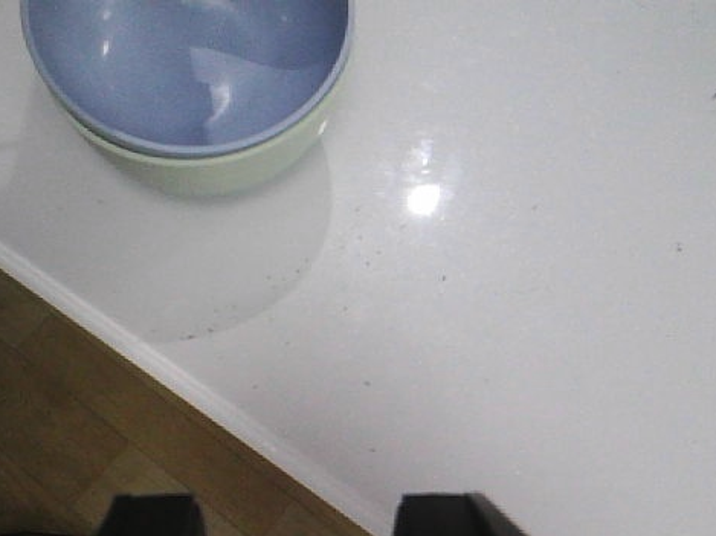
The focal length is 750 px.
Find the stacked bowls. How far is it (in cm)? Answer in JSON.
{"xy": [188, 71], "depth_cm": 36.5}
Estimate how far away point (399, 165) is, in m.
0.362
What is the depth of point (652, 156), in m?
0.356
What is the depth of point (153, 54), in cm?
36.2
